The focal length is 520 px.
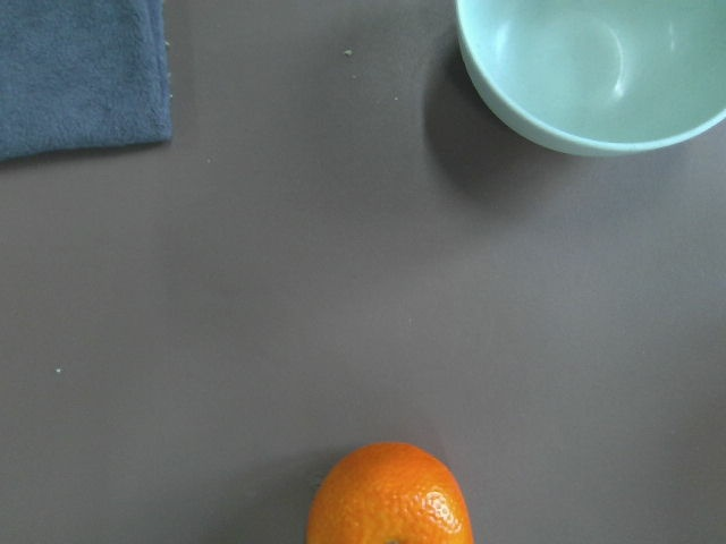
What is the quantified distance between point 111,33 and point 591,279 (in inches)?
10.78

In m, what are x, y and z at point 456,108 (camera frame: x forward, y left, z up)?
(0.274, -0.048, 0.085)

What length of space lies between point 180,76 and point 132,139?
0.043 metres

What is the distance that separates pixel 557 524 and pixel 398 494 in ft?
0.329

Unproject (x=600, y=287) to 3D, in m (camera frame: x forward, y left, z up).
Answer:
(0.265, -0.119, -0.009)

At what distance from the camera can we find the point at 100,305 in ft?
0.871

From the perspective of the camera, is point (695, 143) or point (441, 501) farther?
point (695, 143)

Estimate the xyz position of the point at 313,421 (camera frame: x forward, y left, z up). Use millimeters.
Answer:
(260, 25, -75)

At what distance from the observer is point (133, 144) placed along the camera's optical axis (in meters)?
0.273

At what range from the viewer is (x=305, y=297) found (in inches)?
10.45

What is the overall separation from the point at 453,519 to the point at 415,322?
0.092 m

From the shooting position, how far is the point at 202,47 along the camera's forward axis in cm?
27.8

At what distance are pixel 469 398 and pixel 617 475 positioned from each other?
8.1 centimetres

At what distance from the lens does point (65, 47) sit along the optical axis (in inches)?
10.48

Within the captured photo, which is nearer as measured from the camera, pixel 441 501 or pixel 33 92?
pixel 441 501

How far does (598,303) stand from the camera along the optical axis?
10.40 inches

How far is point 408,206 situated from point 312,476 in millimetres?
143

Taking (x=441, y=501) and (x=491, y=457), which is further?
(x=491, y=457)

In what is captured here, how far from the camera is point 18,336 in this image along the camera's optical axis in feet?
0.868

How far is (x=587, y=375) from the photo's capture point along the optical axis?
0.261 meters

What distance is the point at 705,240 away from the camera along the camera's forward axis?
26.7 cm
